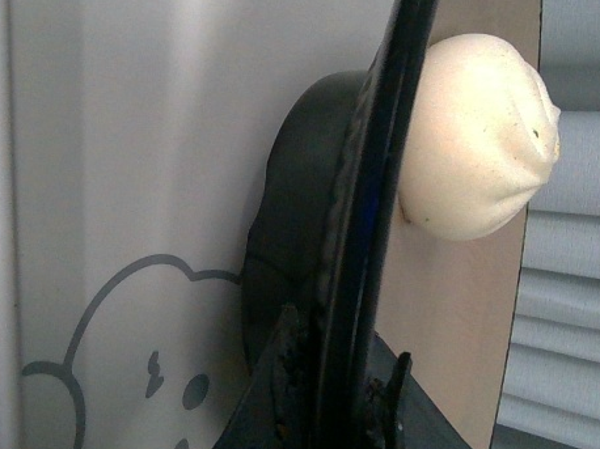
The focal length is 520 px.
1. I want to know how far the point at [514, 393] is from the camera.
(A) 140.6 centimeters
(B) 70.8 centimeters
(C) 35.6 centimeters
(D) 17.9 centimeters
C
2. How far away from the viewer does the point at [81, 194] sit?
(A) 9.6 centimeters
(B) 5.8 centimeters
A
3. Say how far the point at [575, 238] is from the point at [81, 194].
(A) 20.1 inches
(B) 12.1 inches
B
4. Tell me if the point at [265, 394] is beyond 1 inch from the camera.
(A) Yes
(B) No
A
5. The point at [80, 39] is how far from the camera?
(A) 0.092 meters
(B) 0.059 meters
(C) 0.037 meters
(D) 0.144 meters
A
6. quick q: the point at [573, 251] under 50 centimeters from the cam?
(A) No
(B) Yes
B
